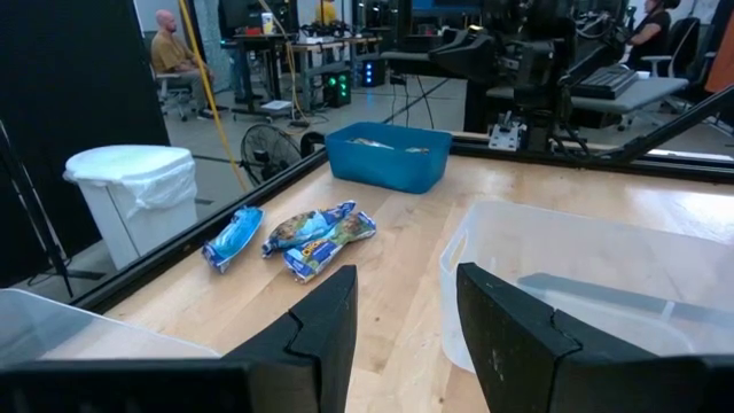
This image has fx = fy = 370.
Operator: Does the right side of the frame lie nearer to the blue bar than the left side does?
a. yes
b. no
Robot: b. no
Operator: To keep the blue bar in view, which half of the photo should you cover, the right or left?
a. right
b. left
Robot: a. right
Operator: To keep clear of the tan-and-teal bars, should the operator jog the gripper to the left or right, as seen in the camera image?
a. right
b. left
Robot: a. right
